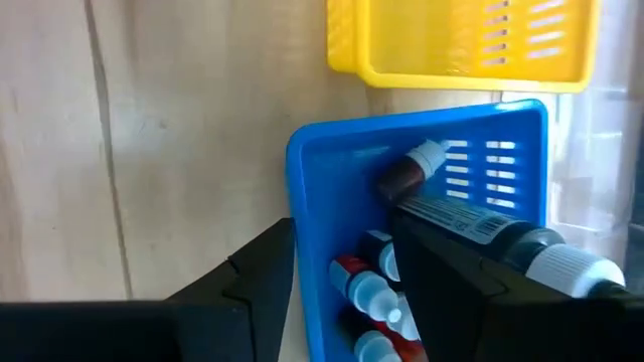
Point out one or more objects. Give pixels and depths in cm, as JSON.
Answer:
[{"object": "small bottles", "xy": [472, 226], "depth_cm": 12.9}, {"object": "blue basket", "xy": [332, 172], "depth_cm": 16.5}]

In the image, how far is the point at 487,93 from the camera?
19.5 cm

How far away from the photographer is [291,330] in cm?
17.3

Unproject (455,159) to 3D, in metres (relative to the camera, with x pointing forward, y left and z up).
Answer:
(0.176, -0.073, 0.011)

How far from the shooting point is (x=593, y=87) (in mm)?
226

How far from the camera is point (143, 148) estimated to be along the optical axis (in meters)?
0.137

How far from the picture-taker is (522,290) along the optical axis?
6.2cm

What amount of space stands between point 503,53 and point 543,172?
0.068 meters

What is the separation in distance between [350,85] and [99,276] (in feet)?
0.469

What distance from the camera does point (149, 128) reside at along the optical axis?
13.7cm

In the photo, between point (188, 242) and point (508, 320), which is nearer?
point (508, 320)

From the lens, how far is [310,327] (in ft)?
0.390

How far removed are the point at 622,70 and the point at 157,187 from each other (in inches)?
12.36

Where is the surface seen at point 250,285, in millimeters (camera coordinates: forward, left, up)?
(64, 14, -20)

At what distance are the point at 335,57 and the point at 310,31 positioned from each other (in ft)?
0.069

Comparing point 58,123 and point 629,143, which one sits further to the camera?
point 629,143

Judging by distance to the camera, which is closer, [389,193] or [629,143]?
[389,193]

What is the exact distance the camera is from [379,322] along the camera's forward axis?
0.158m
